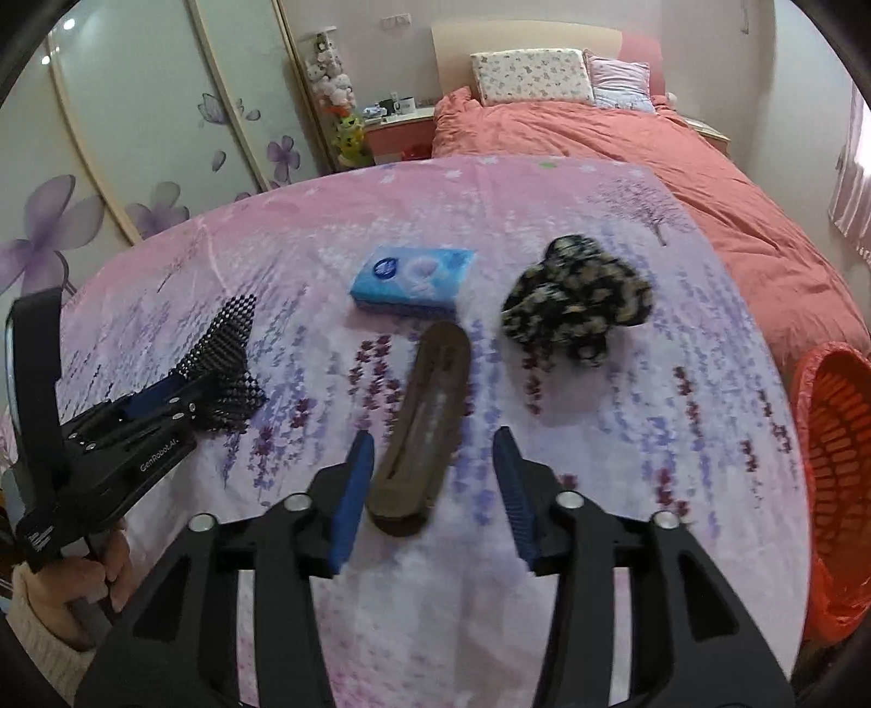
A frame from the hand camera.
[request] To put the scrunchie dead centre, is aiming the camera a bit more to the left the correct fix?
[reply] no
[request] In Hebrew reading order, which of the scrunchie or the brown clip would be read first?
[reply] the scrunchie
